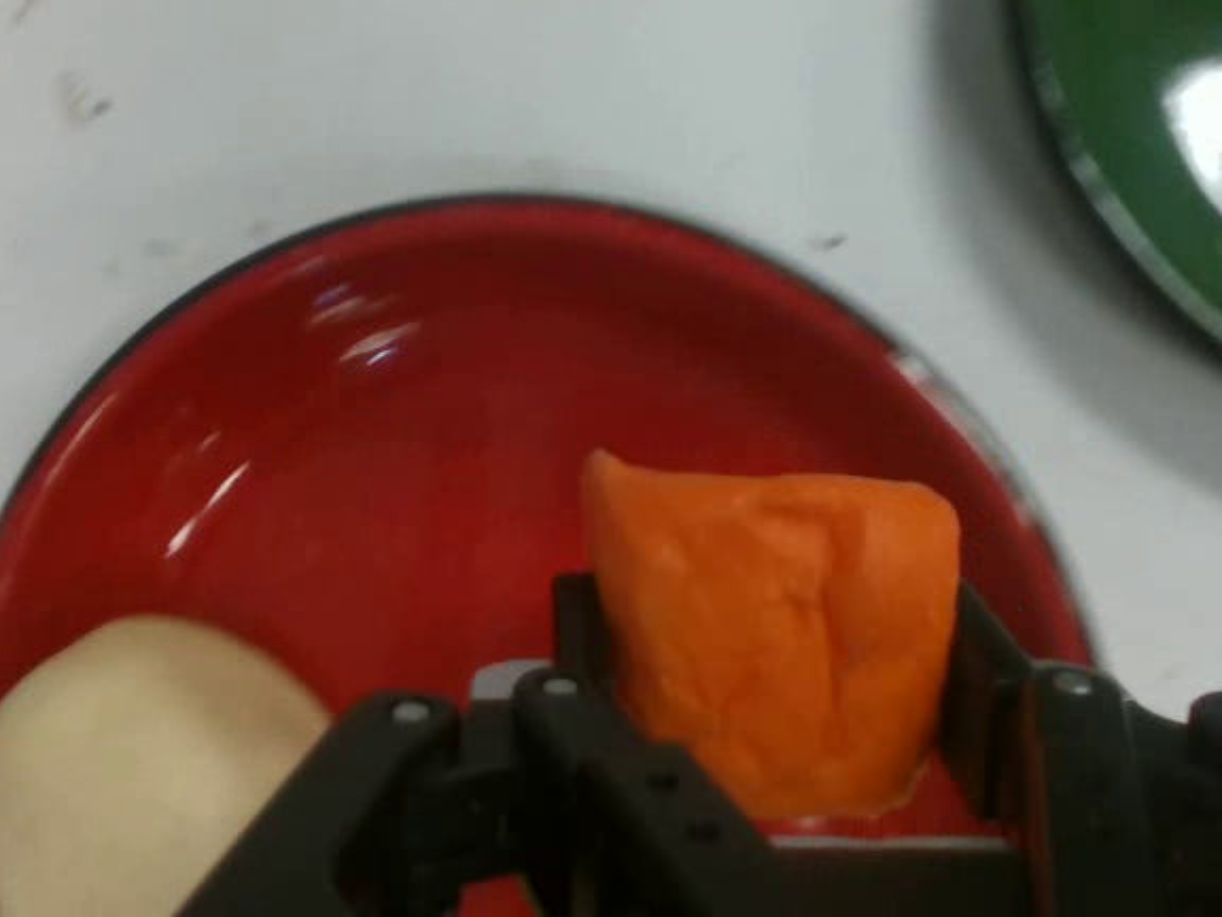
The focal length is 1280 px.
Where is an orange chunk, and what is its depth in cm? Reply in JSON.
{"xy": [779, 629], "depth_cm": 15.5}
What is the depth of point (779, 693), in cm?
15.5
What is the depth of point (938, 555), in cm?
15.7
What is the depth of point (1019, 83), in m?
0.297
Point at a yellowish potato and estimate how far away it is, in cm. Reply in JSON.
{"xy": [121, 756], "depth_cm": 24.3}
